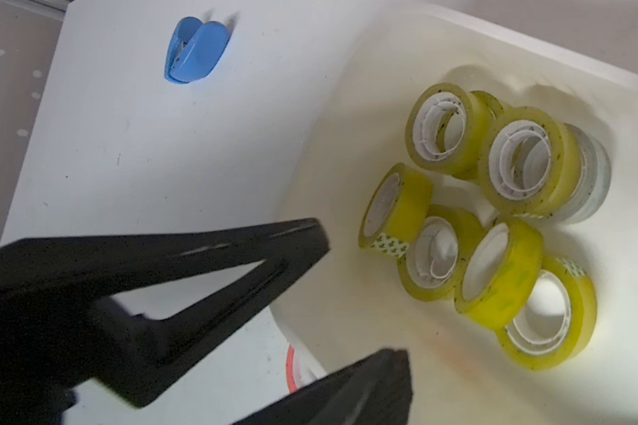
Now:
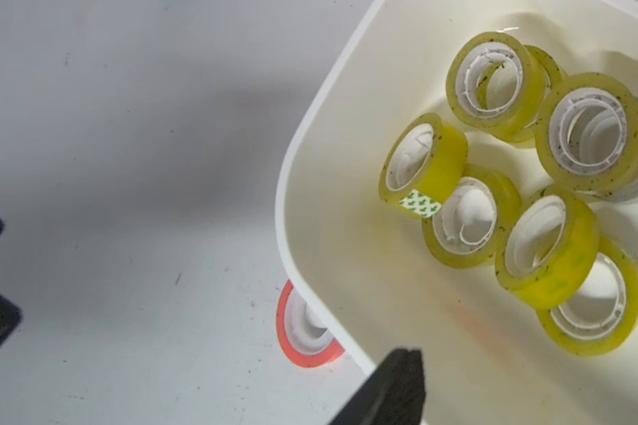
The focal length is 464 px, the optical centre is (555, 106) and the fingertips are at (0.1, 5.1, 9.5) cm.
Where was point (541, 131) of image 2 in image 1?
[483, 164]
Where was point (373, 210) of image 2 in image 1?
[358, 259]
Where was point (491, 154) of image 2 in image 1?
[455, 194]
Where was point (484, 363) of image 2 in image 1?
[459, 388]
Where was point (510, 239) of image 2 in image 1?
[468, 268]
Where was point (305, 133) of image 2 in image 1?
[285, 191]
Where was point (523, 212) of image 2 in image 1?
[479, 242]
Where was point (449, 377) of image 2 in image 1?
[428, 404]
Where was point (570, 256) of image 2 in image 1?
[513, 275]
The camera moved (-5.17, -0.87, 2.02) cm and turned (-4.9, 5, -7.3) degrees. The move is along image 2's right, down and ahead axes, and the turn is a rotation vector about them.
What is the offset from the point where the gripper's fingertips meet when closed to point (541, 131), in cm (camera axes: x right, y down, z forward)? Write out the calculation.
Same point in image 1: (483, 164)
Lens distortion: small
Corrected for the turn = (483, 164) rotated by (4.9, -5, 7.3) degrees = (437, 112)
Disparity in x = 437 - 541 = -104 px
Pixels from centre = 437 - 555 = -118 px
Depth = (focal length * move right - pixels from centre * move ahead) / disparity = (464 * (-5.17) - (-118) * 2.02) / (-104) = (-2398.88 - (-238.36)) / (-104) = -2160.52 / (-104) = 20.8 cm
Right of the camera = (x - centre x) * depth / focal length = (541 - 555) * 20.8 / 464 = -0.6 cm
Down from the camera = (y - centre y) * depth / focal length = (131 - 106) * 20.8 / 464 = 1.1 cm
Offset = (right, down, depth) - fingertips = (-0.6, 1.1, 20.8) - (0.1, 5.1, 9.5) = (-0.7, -4.0, 11.3) cm
Is that point where the fingertips would close? no
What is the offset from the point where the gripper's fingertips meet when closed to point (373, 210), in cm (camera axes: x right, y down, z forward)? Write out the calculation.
Same point in image 1: (358, 259)
Lens distortion: small
Corrected for the turn = (358, 259) rotated by (4.9, -5, 7.3) degrees = (297, 193)
Disparity in x = 297 - 373 = -76 px
Pixels from centre = 297 - 555 = -258 px
Depth = (focal length * move right - pixels from centre * move ahead) / disparity = (464 * (-5.17) - (-258) * 2.02) / (-76) = (-2398.88 - (-521.16)) / (-76) = -1877.72 / (-76) = 24.7 cm
Right of the camera ≈ -9.7 cm
Down from the camera ≈ 5.2 cm
Offset = (right, down, depth) - fingertips = (-9.7, 5.2, 24.7) - (0.1, 5.1, 9.5) = (-9.8, 0.1, 15.2) cm
Is that point where the fingertips would close? no
